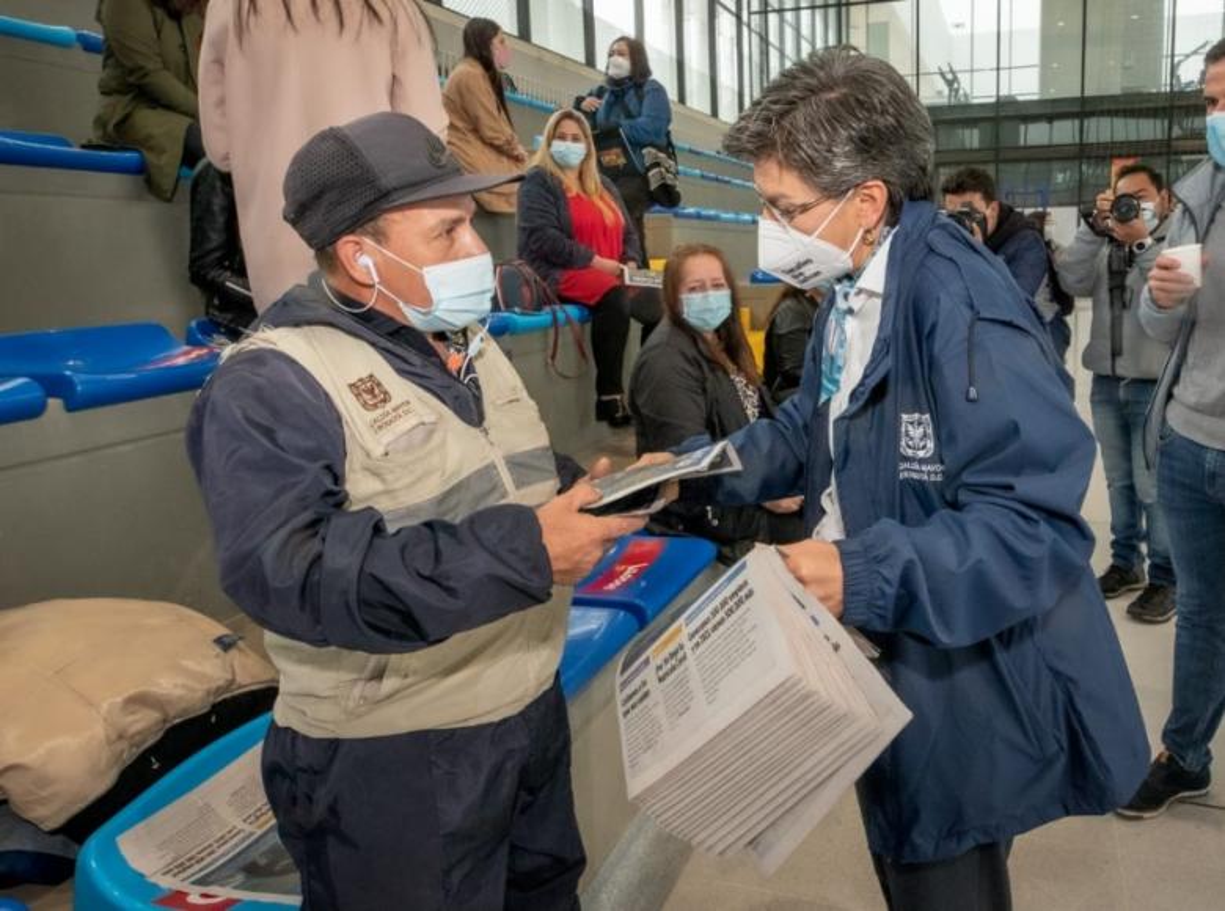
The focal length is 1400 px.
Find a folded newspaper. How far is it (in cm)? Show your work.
Pixel: (749, 717)
Opposite edges: (696, 845), (803, 588)
Span in the image = √((803 - 696)² + (845 - 588)²) = 278 px
Physical span ≈ 29.4 cm
Depth = focal length × physical span / span in the image = 1400 × 29.4 / 278 = 148.1 cm
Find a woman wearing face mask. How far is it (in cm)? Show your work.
Pixel: (585, 248)
Opposite edges: (550, 120), (628, 421)
Span in the image = √((628 - 550)² + (421 - 120)²) = 311 px
Physical span ≈ 101.5 cm
Depth = focal length × physical span / span in the image = 1400 × 101.5 / 311 = 456.9 cm
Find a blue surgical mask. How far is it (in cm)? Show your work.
Pixel: (448, 292)
Opposite edges: (376, 288), (492, 289)
Span in the image = √((492 - 376)² + (289 - 288)²) = 116 px
Physical span ≈ 14.3 cm
Depth = focal length × physical span / span in the image = 1400 × 14.3 / 116 = 172.6 cm
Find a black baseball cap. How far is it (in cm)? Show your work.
Pixel: (371, 175)
Opposite edges: (286, 193), (522, 175)
Span in the image = √((522 - 286)² + (193 - 175)²) = 237 px
Physical span ≈ 27.5 cm
Depth = focal length × physical span / span in the image = 1400 × 27.5 / 237 = 162.4 cm
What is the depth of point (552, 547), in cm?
148.6
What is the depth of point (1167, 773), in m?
2.733
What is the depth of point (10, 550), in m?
2.590
